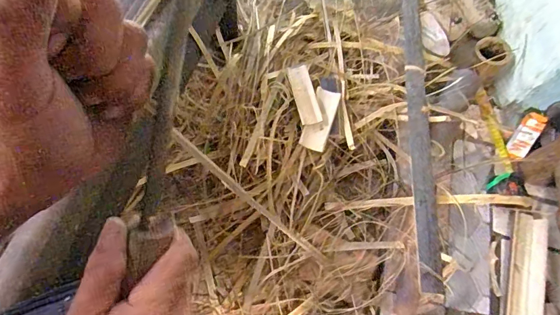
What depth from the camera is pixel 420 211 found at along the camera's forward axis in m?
0.749

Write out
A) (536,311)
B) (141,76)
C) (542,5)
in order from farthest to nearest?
(542,5), (536,311), (141,76)

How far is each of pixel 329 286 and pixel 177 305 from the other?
0.573 metres

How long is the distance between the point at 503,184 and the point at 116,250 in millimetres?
844

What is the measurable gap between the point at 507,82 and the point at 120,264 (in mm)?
999

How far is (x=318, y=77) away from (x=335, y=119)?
0.411ft

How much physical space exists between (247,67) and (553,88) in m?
0.666

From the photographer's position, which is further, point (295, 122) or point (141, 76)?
point (295, 122)

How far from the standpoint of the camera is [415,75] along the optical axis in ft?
2.947

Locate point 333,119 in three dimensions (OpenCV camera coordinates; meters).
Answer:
(0.117, -0.082, 0.844)

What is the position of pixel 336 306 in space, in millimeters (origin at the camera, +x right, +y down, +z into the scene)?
(115, 304, 786)

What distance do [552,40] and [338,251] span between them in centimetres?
64.6

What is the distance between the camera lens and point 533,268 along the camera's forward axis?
2.681 feet

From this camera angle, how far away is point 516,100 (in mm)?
898

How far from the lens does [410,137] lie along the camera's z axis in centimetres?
89.8

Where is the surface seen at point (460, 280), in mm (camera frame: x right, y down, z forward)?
(372, 255, 797)

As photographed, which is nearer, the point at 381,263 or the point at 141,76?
the point at 141,76

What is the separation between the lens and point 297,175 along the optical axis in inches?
32.74

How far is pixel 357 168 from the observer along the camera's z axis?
2.929 feet

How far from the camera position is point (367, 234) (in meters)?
0.873

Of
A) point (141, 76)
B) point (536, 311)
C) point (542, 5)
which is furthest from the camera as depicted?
point (542, 5)

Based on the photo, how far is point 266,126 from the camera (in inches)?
32.31

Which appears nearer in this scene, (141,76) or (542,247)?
(141,76)
